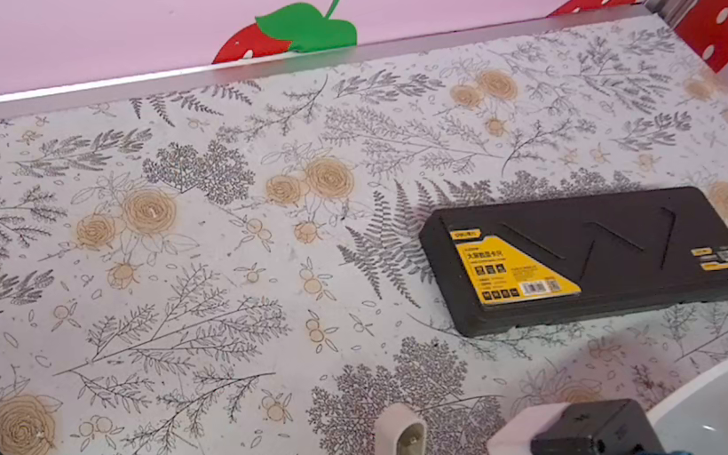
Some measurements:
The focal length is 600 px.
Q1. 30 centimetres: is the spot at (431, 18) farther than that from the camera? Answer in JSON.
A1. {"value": true}

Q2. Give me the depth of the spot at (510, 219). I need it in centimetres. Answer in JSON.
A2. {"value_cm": 48.6}

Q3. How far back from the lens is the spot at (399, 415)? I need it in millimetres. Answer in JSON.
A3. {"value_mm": 313}

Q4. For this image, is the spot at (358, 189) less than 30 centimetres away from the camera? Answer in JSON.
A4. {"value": false}

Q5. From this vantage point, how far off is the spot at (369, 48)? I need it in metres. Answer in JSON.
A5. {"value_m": 0.615}

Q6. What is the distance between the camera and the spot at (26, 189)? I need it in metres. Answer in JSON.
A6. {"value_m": 0.389}

